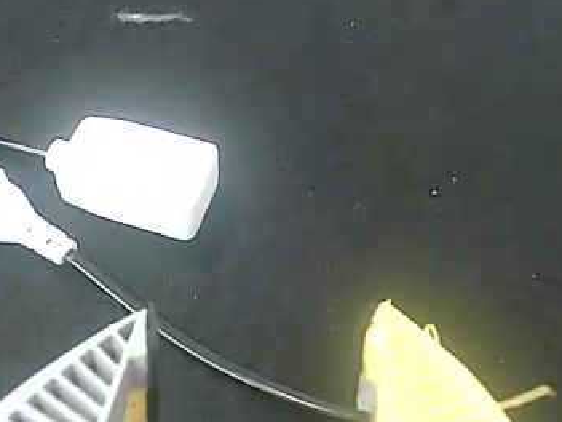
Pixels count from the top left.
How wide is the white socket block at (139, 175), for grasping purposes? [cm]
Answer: Approx. 3.3 centimetres
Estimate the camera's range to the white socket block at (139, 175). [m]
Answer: Approx. 0.232 metres
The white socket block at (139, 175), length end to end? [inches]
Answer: Approx. 2.3 inches
